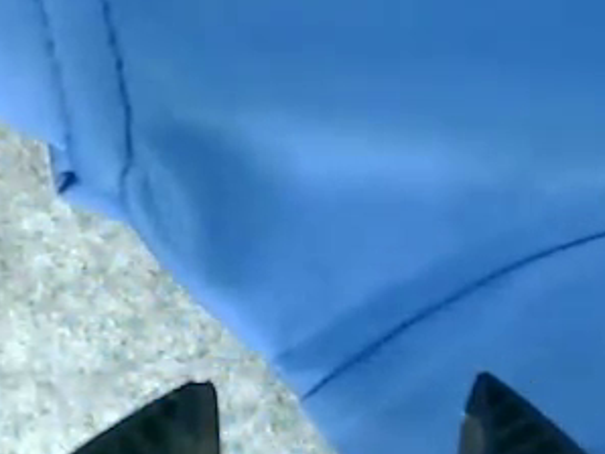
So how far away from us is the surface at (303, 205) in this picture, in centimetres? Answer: 14.9cm
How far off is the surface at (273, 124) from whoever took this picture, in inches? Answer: 5.6in
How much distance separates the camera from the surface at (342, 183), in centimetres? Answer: 14.8cm
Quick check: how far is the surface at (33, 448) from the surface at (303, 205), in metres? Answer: 0.073m
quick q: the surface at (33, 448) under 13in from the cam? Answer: yes
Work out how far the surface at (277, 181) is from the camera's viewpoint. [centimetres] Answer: 14.7cm
